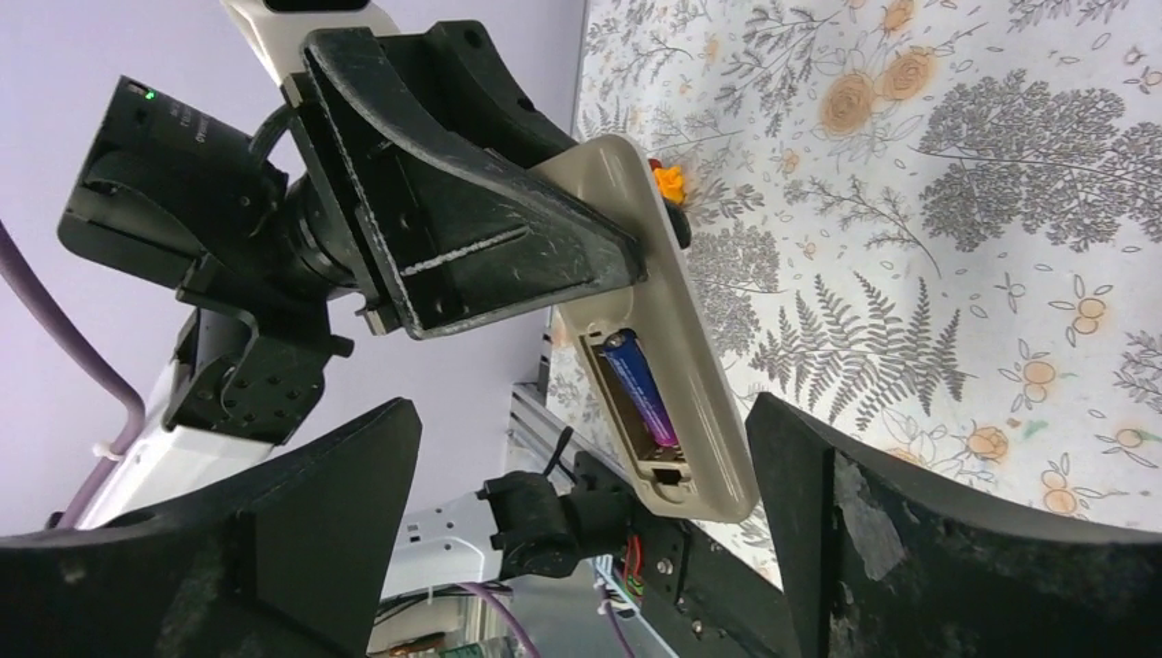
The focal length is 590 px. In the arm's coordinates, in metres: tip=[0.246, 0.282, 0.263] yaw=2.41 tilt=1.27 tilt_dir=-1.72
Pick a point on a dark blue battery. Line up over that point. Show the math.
Dark blue battery: at (622, 348)
Spot straight below the gripper: (1070, 385)
Gap right in the picture ≈ -0.020 m
Gap up in the picture ≈ 0.015 m
Picture right, in the arm's axes = (cos(yaw), sin(yaw)) = (cos(2.41), sin(2.41)) = (-0.744, 0.668)
Picture up, in the arm's axes = (-sin(yaw), cos(yaw)) = (-0.668, -0.744)
Move = gap right * picture right + gap up * picture up = -0.020 * (-0.744, 0.668) + 0.015 * (-0.668, -0.744) = (0.005, -0.025) m
Goal = tip + move = (0.246, 0.282) + (0.005, -0.025) = (0.251, 0.257) m
Distance to move = sqrt(0.005^2 + (-0.025)^2) = 0.025 m
Lined up to begin with (within 0.02 m)? 0.025 >= 0.02, so no
